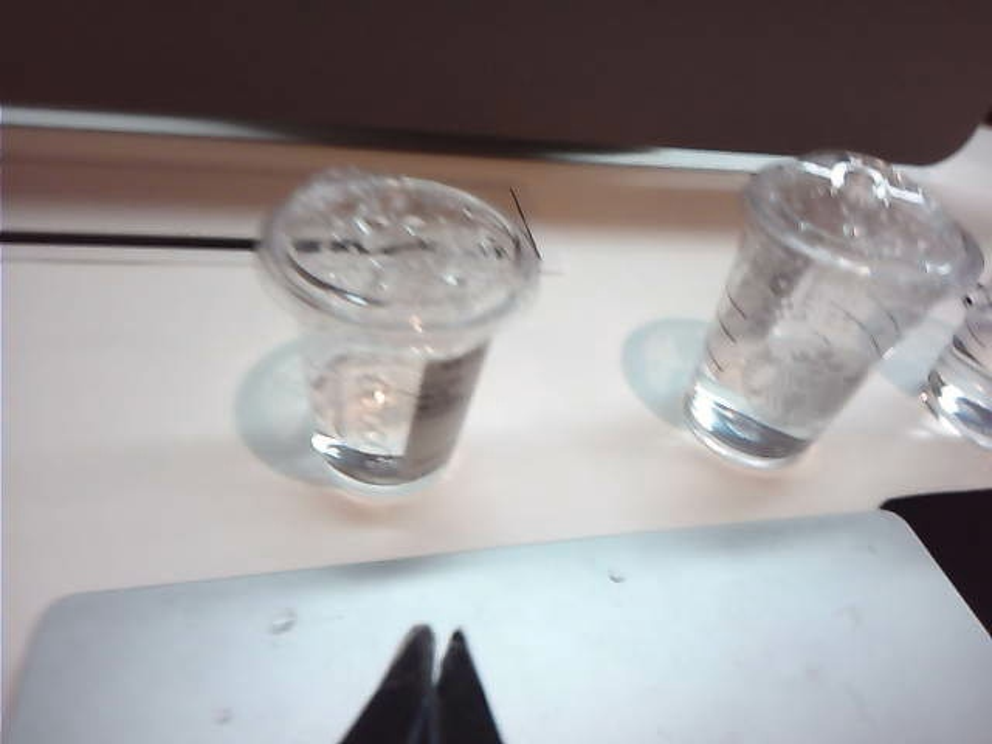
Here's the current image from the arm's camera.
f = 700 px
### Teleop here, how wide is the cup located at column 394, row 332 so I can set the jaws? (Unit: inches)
That'd be about 3.2 inches.

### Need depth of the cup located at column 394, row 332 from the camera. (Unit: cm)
Close to 22.1 centimeters.

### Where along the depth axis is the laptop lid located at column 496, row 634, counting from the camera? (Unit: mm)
I'd say 233 millimeters.

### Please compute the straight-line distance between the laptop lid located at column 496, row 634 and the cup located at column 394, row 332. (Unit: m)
0.105 meters or so.

